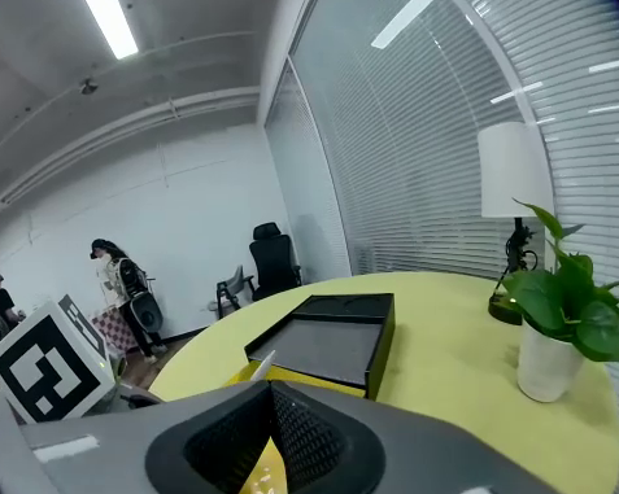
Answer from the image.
[request] How far is the surface at (273, 182) located from the surface at (426, 389)?
[reply] 8.4 feet
[request] Distance from camera: which is greater, the surface at (262, 459) or the surface at (127, 200)?
[reply] The surface at (127, 200)
[request] Work out whether the surface at (275, 122) or the surface at (424, 406) is the more distant one.
[reply] The surface at (275, 122)
[request] Which would the camera see as farther away: the surface at (273, 182) or the surface at (426, 389)?
[reply] The surface at (273, 182)
[request] Where along the depth axis is the surface at (247, 191), counting from the camera?
[reply] 7.8 feet
